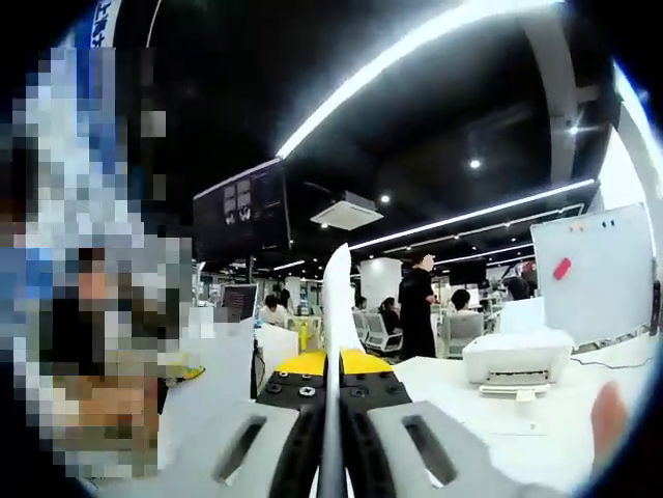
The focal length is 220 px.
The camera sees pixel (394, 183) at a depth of 3177 mm.
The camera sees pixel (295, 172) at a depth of 3000 mm.
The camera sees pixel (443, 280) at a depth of 5584 mm.
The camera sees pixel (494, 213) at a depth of 3707 mm.
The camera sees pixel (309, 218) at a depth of 3977 mm.
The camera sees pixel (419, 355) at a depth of 1958 mm.
